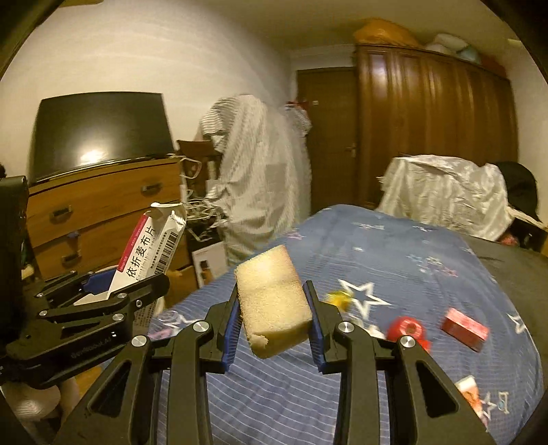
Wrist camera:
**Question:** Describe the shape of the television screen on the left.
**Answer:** A wide, flat rectangle

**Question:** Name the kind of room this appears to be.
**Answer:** It appears to be a bedroom.

**Question:** Could you estimate how far the blue bedspread near [394, 260] is from the camera (inches)?
**Answer:** 25.3 inches

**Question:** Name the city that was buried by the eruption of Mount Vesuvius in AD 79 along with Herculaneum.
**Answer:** The city was Pompeii.

**Question:** What is the range offset of the surface at [229, 69] behind the beige sponge block near [274, 301] (inches)?
**Answer:** 53.2 inches

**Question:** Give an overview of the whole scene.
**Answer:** A gripper with dark blue jaws is in front of a bed with a blue star-patterned cover, with a beige block between the jaws. Several small, colourful items lie on the bed. Behind it are a wooden wardrobe, a door and some furniture draped in pale sheeting, with a television on a wooden chest to the left.

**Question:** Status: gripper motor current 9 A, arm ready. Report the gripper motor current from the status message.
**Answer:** The gripper motor current is 9 A.

**Question:** I need to know: is the surface at [312, 322] nearer the camera than the surface at [235, 68] is? True or false?
**Answer:** true

